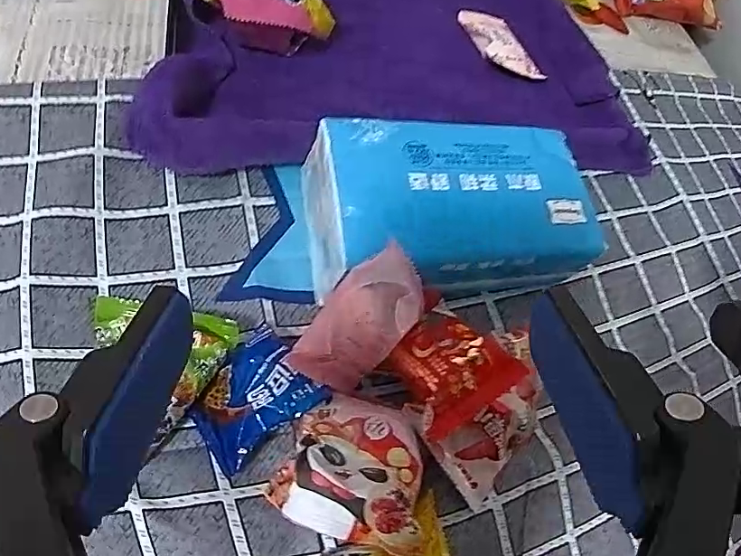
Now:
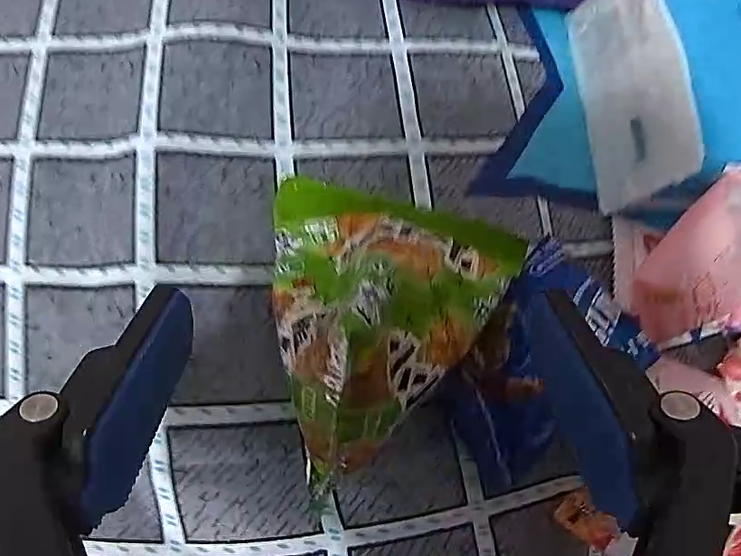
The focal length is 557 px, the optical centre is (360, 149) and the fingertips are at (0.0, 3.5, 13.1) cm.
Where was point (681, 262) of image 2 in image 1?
[325, 334]
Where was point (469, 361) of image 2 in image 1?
[205, 399]
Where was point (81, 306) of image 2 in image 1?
out of view
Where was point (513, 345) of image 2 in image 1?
[232, 389]
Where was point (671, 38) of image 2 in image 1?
[332, 184]
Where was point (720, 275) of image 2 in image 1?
[365, 338]
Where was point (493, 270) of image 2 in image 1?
[212, 343]
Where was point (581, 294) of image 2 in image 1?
[271, 358]
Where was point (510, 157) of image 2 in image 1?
[244, 274]
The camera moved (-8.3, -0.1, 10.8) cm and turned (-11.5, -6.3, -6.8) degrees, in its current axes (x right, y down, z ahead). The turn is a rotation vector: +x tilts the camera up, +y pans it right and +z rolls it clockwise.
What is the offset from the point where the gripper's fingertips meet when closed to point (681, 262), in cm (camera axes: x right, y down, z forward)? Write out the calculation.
Match in image 1: (325, 334)
Lens distortion: too large to triangulate
Depth by eye ~ 13.8 cm
Right of the camera ~ 9.2 cm
Down from the camera ~ 3.2 cm
Offset = (right, down, depth) - fingertips = (9.2, 3.2, 13.8) - (0.0, 3.5, 13.1) = (9.2, -0.3, 0.7) cm
Between the fingers? no
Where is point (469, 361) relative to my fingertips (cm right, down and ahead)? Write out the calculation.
Match in image 1: (205, 399)
Lens distortion: too large to triangulate
Depth by eye ~ 14.3 cm
Right of the camera ~ 3.0 cm
Down from the camera ~ 5.8 cm
Offset = (right, down, depth) - fingertips = (3.0, 5.8, 14.3) - (0.0, 3.5, 13.1) = (3.0, 2.3, 1.2) cm
Between the fingers? no
